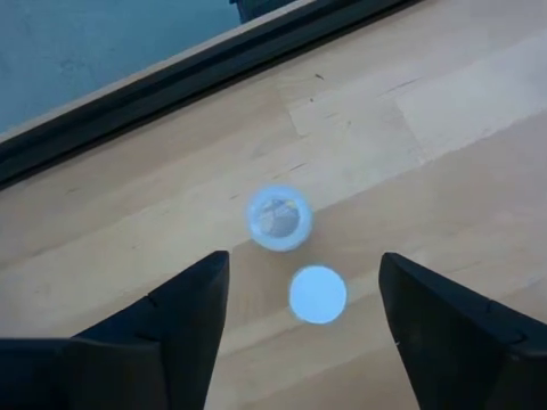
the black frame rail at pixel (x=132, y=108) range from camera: 24 centimeters
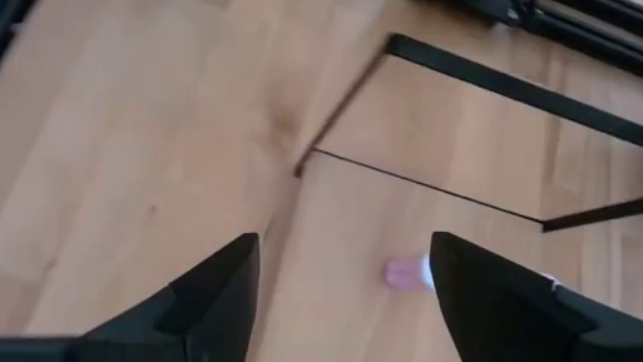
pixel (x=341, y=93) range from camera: 37 centimeters
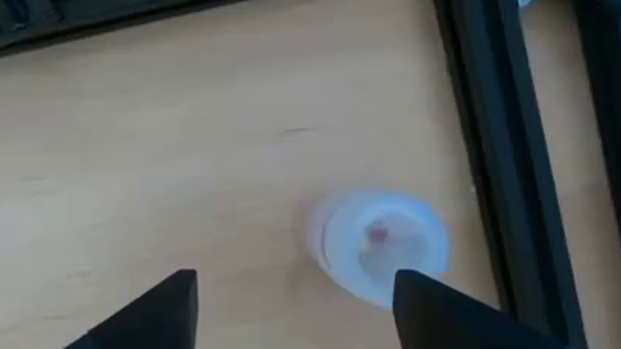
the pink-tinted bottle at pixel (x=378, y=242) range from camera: 14 centimeters
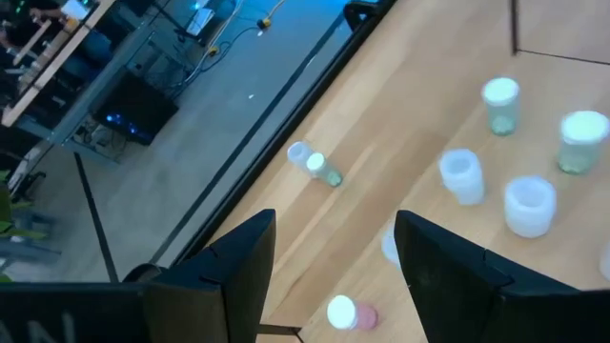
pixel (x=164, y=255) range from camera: 199 centimeters
